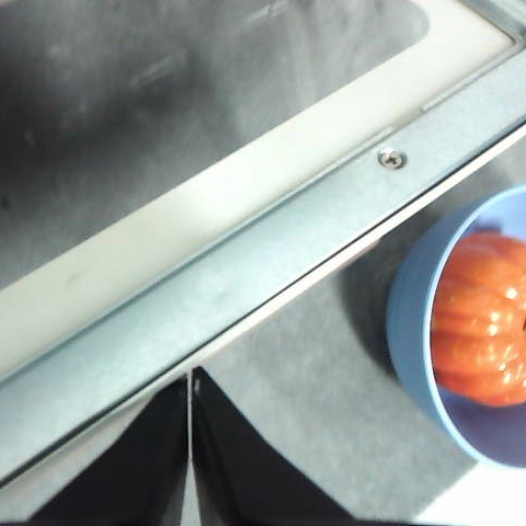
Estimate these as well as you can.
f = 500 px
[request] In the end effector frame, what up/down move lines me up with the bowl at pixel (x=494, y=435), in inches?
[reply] down by 3.9 inches
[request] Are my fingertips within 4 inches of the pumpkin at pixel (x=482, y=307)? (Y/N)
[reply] N
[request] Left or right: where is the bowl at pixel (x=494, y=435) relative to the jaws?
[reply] right
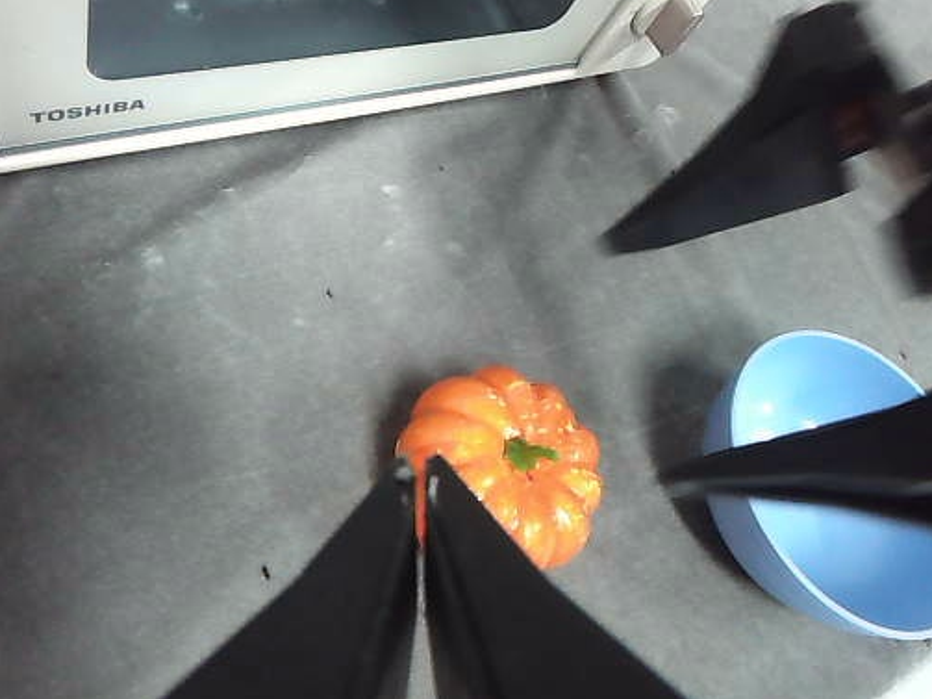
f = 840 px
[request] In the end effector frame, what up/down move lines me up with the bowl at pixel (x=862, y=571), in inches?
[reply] down by 7.6 inches
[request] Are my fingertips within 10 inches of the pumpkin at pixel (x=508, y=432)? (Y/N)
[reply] Y
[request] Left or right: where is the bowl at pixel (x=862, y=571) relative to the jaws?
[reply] right
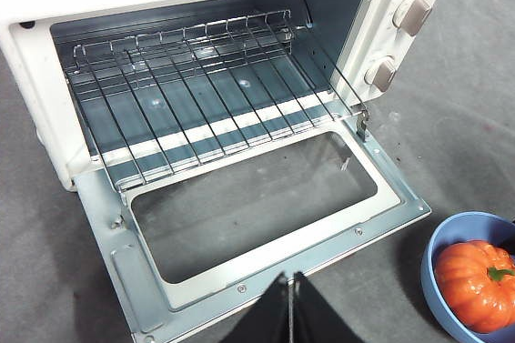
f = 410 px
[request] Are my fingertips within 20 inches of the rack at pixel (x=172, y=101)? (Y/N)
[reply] Y
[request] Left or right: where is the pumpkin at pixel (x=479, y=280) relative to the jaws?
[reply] right
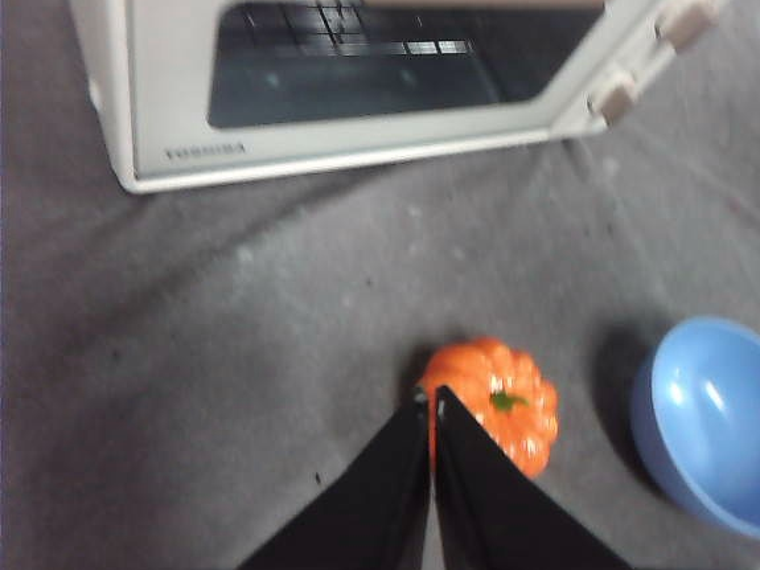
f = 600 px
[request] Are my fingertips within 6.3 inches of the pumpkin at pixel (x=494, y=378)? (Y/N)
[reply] N
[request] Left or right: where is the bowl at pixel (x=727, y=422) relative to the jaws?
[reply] right
